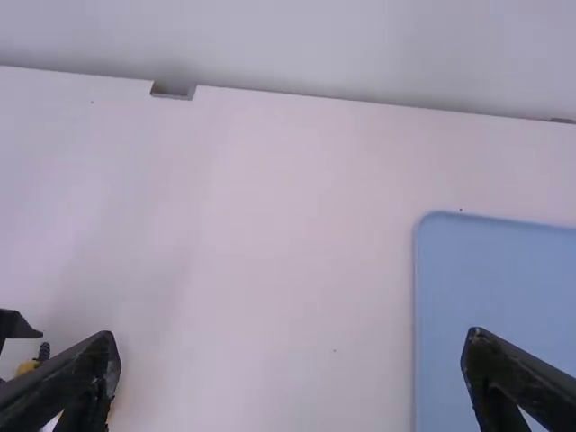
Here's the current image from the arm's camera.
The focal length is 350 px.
How far is the point at [449, 269] from me, looking through this camera? Tell me briefly. -> The point at [449, 269] sits about 40.4 cm away.
Does the point at [340, 260] or the point at [463, 110] sit farther from the camera? Tell me briefly. -> The point at [463, 110] sits farther back.
How far is the point at [357, 42] from the point at [25, 205]? Tell me briefly. -> roughly 46.9 cm
What's the camera's distance to the point at [328, 32]? Tell me briefly. -> Maybe 45.0 cm.
